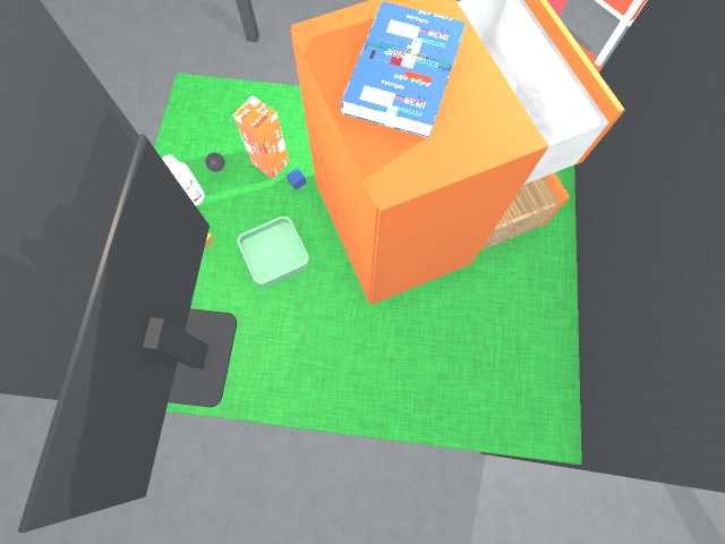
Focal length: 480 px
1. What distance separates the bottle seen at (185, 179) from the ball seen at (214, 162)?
roughly 12 centimeters
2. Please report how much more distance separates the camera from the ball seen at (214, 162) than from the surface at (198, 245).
roughly 17 centimeters
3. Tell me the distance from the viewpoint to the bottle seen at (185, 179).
roughly 114 centimeters
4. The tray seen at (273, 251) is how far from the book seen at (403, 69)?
roughly 62 centimeters
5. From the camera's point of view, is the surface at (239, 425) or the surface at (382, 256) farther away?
the surface at (239, 425)
